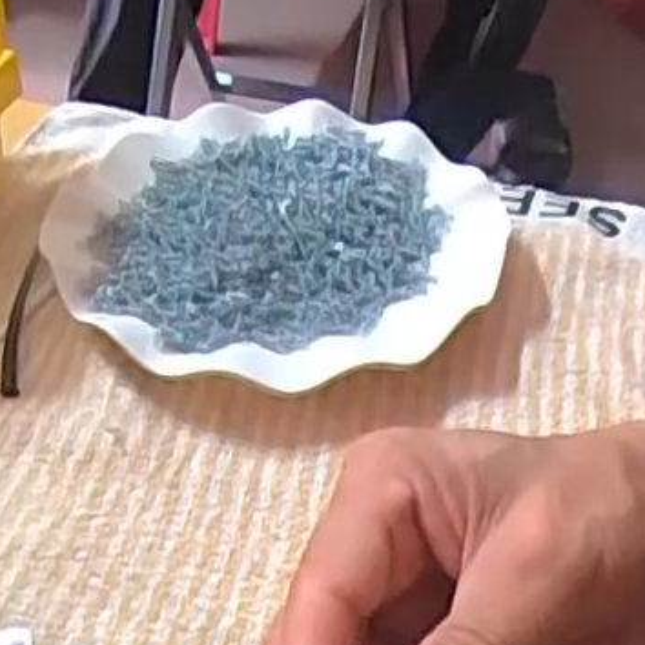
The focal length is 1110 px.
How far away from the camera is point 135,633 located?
1.124ft

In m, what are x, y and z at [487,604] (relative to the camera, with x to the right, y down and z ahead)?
(0.039, 0.067, 0.272)

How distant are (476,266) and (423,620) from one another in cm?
17.9

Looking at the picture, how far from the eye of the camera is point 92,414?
0.41 metres

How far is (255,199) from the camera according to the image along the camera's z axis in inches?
18.95

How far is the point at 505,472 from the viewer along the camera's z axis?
0.959 ft

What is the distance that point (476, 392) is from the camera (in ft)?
1.42

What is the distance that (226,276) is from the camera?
445mm

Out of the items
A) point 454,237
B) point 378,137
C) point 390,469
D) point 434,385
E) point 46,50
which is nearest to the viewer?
point 390,469

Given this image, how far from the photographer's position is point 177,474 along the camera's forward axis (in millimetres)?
389

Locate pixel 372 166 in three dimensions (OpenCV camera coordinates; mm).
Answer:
(22, -70, 494)

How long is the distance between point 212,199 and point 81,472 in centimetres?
14.6

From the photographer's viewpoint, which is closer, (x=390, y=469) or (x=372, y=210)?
(x=390, y=469)

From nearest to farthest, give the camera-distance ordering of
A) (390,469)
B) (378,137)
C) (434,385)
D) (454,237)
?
1. (390,469)
2. (434,385)
3. (454,237)
4. (378,137)

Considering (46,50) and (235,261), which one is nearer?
(235,261)

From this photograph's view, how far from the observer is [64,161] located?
526mm

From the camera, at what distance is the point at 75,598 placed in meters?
0.35

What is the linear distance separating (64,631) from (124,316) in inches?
4.87

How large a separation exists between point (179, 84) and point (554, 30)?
2.616ft

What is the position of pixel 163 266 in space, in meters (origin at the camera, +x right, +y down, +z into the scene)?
(-0.065, -0.023, 0.445)

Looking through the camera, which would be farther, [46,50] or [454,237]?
[46,50]

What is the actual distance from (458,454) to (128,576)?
0.12 m

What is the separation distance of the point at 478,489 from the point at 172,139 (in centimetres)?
27.9
